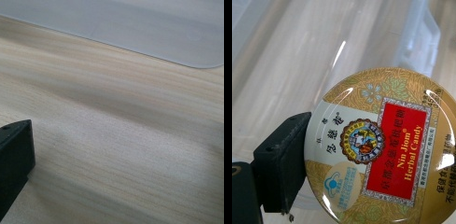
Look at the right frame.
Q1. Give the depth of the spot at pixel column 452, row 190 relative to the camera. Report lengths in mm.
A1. 73 mm

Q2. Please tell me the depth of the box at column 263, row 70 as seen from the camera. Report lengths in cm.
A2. 27.7 cm

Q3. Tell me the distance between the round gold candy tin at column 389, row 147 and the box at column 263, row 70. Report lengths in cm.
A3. 24.3 cm

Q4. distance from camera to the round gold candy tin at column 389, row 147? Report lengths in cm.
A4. 7.8 cm

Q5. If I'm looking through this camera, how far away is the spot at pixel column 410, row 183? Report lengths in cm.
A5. 7.5 cm

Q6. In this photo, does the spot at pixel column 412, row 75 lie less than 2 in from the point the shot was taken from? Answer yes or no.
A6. No

